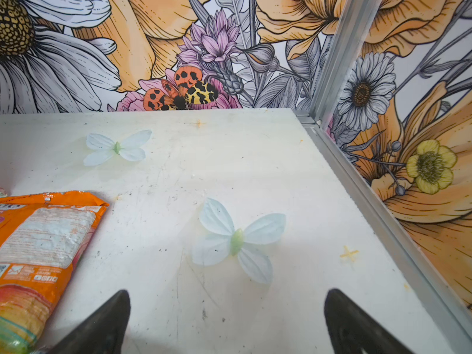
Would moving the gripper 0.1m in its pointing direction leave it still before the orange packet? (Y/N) N
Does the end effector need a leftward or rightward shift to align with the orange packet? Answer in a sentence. It's left for the orange packet.
